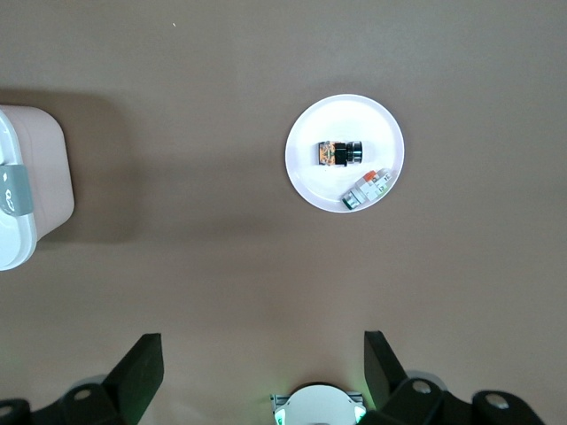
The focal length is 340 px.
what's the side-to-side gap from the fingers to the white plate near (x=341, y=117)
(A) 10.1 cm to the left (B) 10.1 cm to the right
(B) 10.1 cm to the right
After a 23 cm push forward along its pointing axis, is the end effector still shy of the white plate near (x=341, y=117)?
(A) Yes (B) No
(A) Yes
